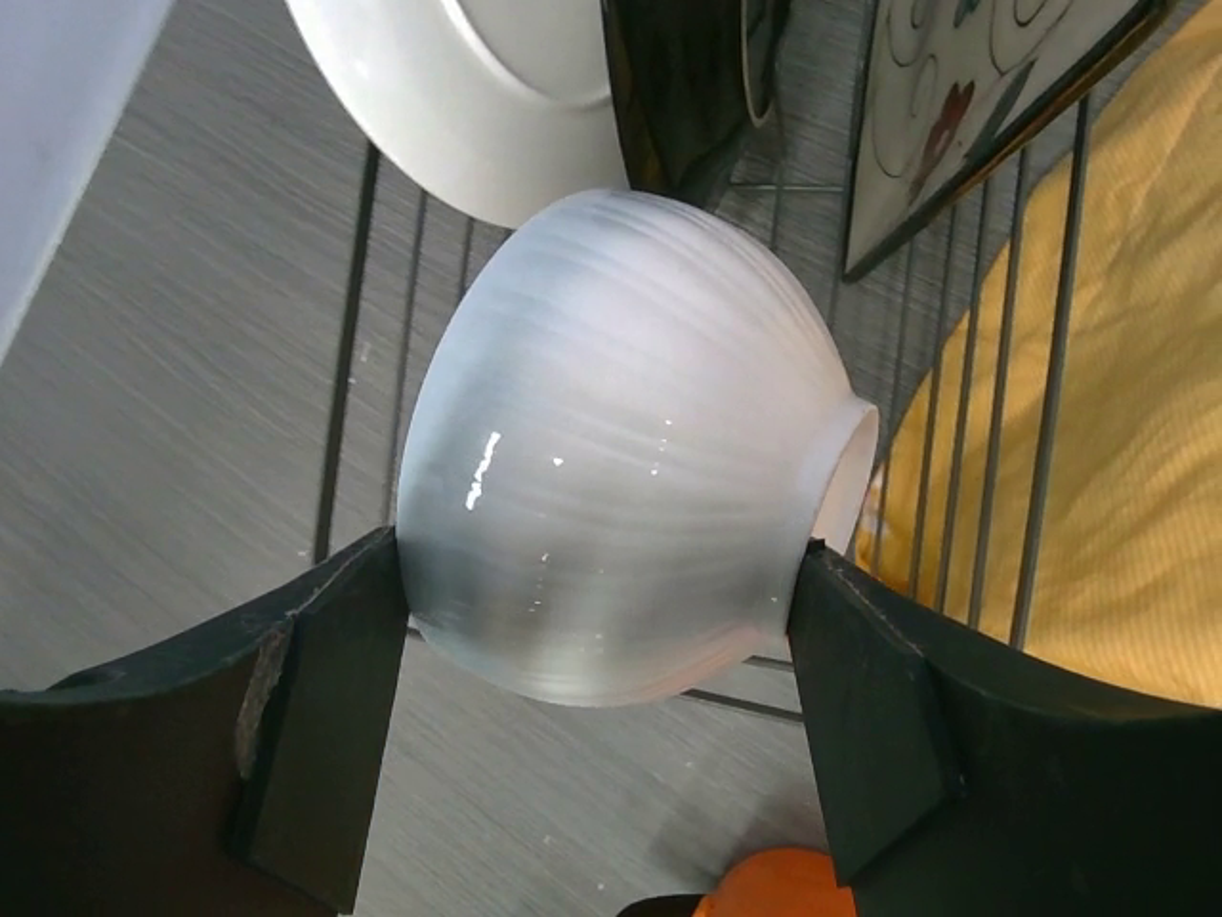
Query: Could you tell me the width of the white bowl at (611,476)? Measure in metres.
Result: 0.074m
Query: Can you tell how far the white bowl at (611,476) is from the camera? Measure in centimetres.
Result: 12.0cm
